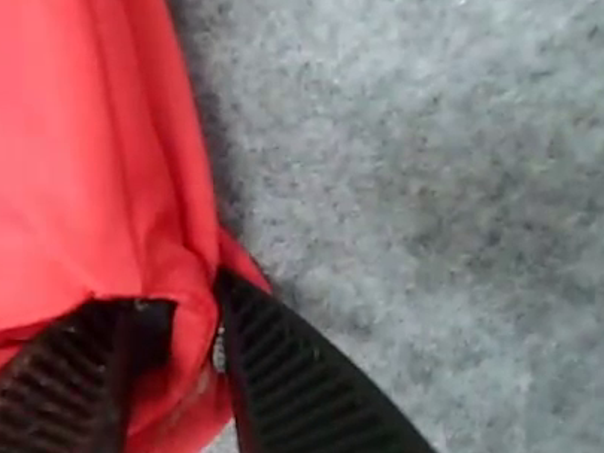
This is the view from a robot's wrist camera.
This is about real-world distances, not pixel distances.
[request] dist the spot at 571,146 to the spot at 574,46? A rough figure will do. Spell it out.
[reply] Seventeen millimetres.
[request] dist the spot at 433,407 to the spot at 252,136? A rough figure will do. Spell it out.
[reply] Seventy-one millimetres.
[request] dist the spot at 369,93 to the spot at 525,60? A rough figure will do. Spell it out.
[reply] Twenty-four millimetres.
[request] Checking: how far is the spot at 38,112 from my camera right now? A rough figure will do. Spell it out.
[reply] Ninety-five millimetres.
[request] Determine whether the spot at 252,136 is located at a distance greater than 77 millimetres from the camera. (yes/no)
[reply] Yes.
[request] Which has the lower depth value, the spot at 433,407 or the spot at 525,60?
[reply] The spot at 525,60.
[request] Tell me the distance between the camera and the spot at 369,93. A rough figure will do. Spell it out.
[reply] One hundred nine millimetres.
